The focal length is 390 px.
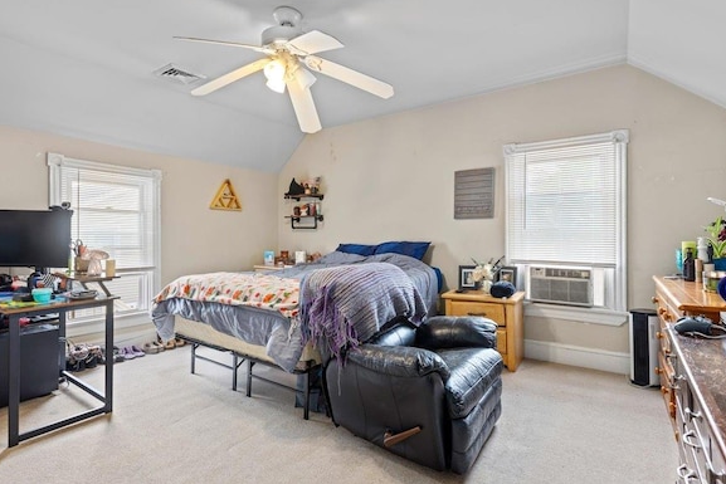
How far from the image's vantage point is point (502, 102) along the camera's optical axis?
4.07m

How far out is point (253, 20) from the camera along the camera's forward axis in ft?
9.14

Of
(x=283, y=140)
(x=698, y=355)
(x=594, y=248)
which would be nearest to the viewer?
(x=698, y=355)

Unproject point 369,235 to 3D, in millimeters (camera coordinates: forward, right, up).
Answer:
(5004, 82, 77)

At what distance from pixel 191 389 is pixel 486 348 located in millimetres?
2387

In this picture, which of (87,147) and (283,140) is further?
(283,140)

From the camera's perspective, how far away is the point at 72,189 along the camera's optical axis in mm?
3884

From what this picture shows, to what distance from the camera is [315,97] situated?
4.44m

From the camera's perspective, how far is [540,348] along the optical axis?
151 inches

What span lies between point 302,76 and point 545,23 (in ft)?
5.97

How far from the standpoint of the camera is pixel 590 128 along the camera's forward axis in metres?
3.61

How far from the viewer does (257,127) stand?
5.09m

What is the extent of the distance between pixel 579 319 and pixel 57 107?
17.3ft

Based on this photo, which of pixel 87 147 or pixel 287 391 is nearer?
pixel 287 391

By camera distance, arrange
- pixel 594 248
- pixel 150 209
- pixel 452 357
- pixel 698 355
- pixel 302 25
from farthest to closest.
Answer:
pixel 150 209 > pixel 594 248 > pixel 302 25 > pixel 452 357 > pixel 698 355

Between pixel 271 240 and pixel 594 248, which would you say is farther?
pixel 271 240

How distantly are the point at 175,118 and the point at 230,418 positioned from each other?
3308 millimetres

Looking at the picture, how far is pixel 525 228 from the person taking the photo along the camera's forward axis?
3.92 metres

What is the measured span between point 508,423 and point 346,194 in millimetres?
3479

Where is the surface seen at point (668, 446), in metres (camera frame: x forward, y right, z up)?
(2.23, 1.80, -1.21)

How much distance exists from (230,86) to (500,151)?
9.53ft

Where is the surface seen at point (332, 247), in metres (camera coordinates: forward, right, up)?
(5.37, -0.42, -0.07)

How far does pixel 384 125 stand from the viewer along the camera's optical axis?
4901 millimetres
